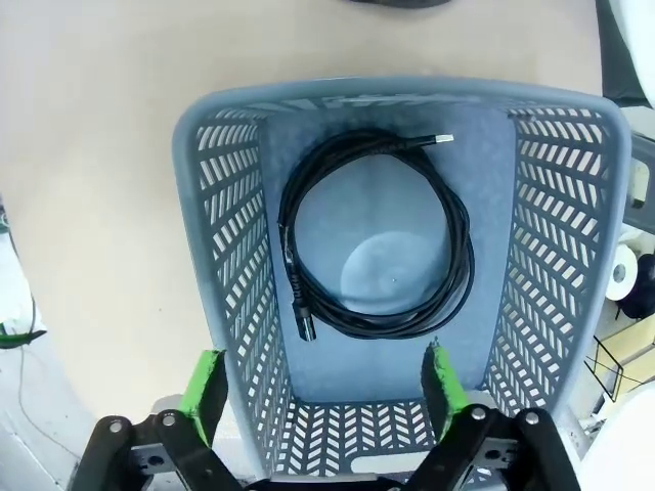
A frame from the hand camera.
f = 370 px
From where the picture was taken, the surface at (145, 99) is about 10.0 inches away.
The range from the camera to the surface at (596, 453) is 17.3 inches.
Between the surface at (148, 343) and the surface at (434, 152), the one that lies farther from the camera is the surface at (148, 343).
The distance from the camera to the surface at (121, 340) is 13.7 inches.
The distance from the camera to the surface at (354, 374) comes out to 13.7 inches.
